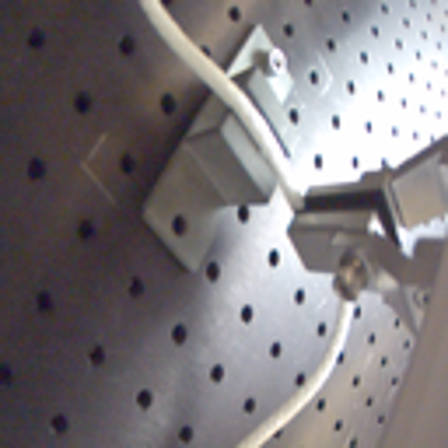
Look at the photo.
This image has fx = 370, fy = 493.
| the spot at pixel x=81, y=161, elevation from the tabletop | 0.00 m. |
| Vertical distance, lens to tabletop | 0.13 m. |
